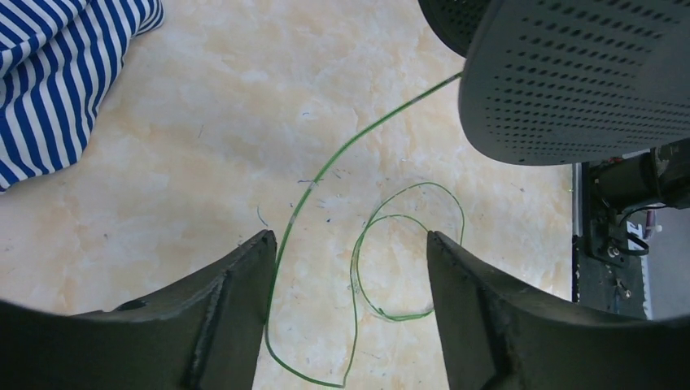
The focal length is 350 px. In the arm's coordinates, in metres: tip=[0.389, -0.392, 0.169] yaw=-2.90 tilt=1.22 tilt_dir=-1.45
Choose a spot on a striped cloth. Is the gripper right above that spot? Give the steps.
Striped cloth: pixel (65, 36)
Where the gripper would land: (292, 276)
Error right in the picture ≈ -0.170 m
Error up in the picture ≈ 0.146 m
Picture right, in the arm's axes = (cos(yaw), sin(yaw)) = (cos(-2.90), sin(-2.90)) = (-0.971, -0.239)
Picture up, in the arm's axes = (-sin(yaw), cos(yaw)) = (0.239, -0.971)
Move = error right * picture right + error up * picture up = -0.170 * (-0.971, -0.239) + 0.146 * (0.239, -0.971) = (0.200, -0.101) m
Goal = tip + move = (0.389, -0.392) + (0.200, -0.101) = (0.589, -0.493) m
Length of the move = sqrt(0.200^2 + (-0.101)^2) = 0.224 m
Lined up (within 0.02 m)? 0.224 >= 0.02, so no
